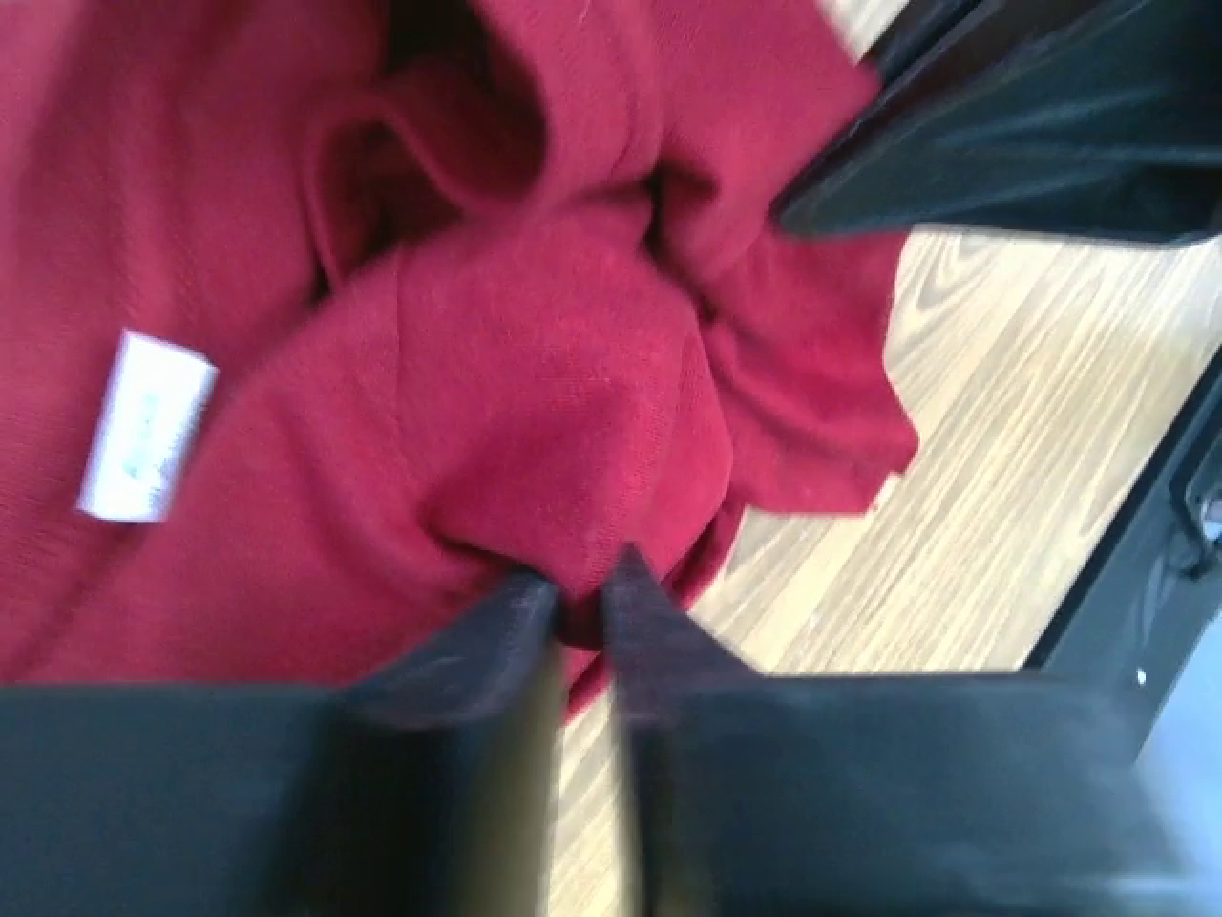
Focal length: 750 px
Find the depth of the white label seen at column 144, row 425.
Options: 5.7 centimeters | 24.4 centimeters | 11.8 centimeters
11.8 centimeters
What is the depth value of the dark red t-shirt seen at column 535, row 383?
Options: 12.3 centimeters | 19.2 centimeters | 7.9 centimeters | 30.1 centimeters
12.3 centimeters
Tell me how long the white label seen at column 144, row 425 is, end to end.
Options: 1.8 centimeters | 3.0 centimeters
3.0 centimeters
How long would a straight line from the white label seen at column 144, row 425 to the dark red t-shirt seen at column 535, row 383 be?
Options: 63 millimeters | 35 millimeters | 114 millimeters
63 millimeters
